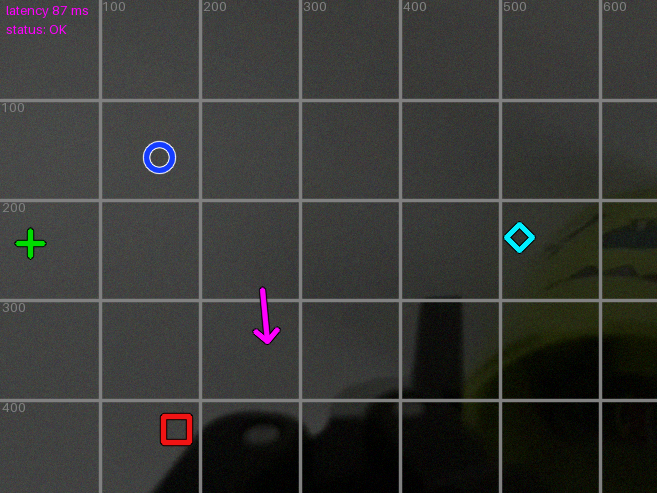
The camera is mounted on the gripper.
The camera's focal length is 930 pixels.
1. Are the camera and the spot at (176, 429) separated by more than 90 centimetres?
No.
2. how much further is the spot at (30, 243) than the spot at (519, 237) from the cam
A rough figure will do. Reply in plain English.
My estimate is 8 centimetres.
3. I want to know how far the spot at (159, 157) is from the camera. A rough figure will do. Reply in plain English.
Maybe 31 centimetres.
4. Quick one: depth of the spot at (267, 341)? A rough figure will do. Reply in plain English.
About 32 centimetres.
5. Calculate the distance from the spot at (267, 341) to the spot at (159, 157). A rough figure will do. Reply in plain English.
Approximately 7 centimetres.
